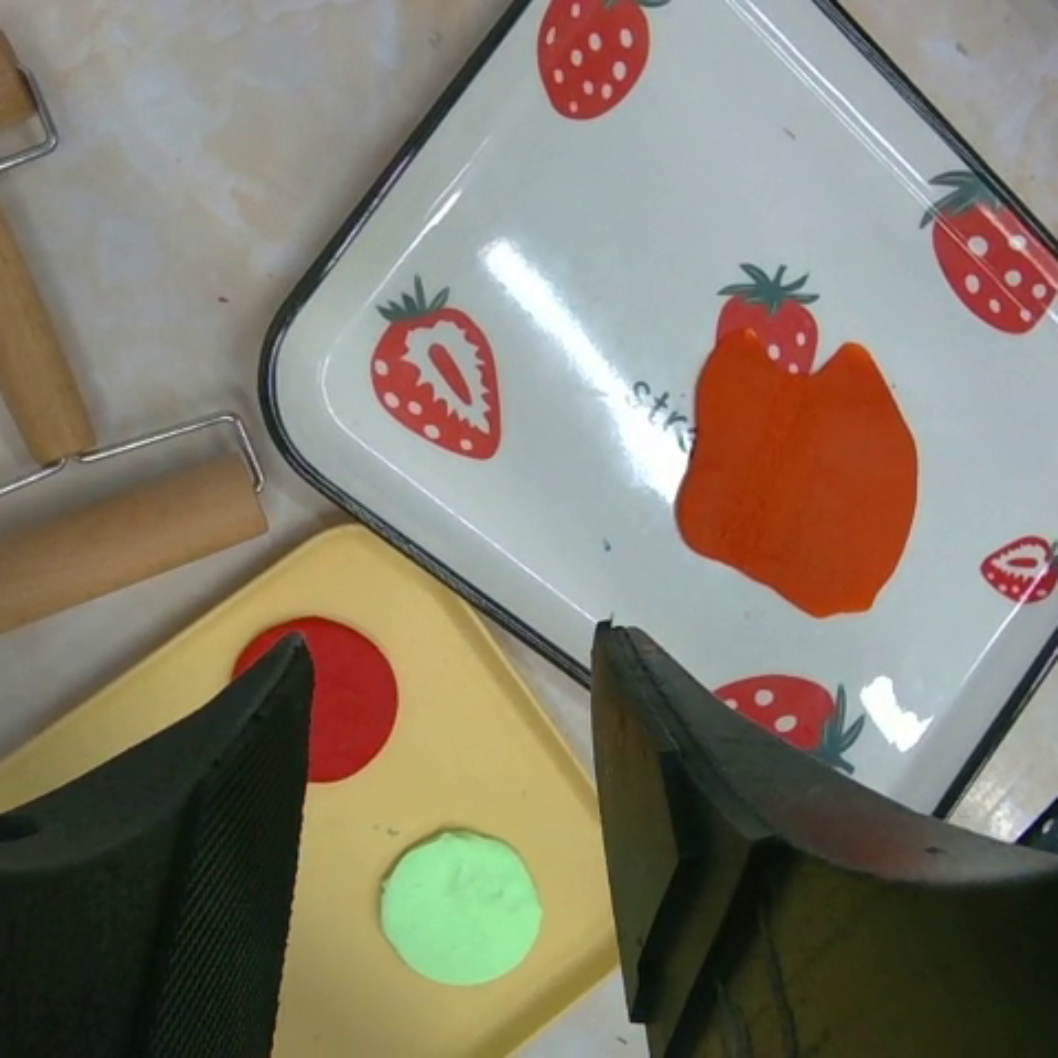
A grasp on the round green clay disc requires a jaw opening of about 6.2 centimeters.
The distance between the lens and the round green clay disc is 38.1 centimeters.
